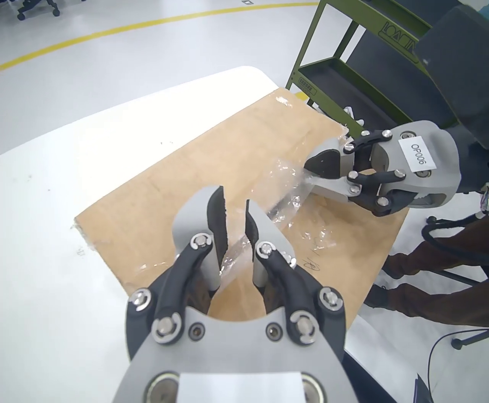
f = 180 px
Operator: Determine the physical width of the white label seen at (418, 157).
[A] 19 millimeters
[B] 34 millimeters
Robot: A
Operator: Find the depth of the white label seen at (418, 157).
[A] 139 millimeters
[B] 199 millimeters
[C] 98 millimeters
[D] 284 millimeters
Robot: A
